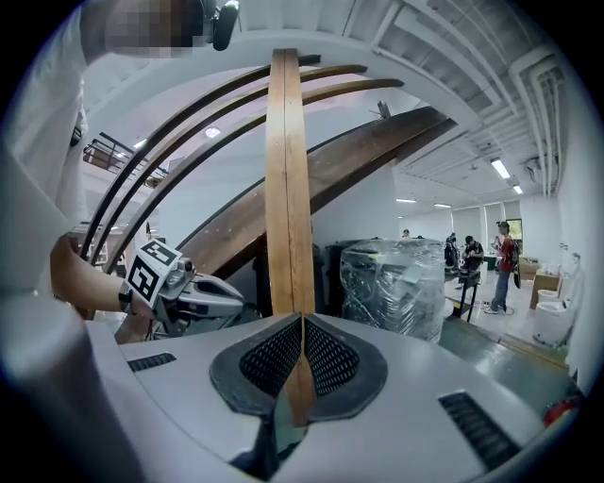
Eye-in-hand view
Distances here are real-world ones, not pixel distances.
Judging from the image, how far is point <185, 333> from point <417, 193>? 502.3 centimetres
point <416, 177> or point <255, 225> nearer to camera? point <255, 225>
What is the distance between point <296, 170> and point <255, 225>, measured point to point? 29.3 centimetres
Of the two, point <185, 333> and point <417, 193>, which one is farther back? point <417, 193>
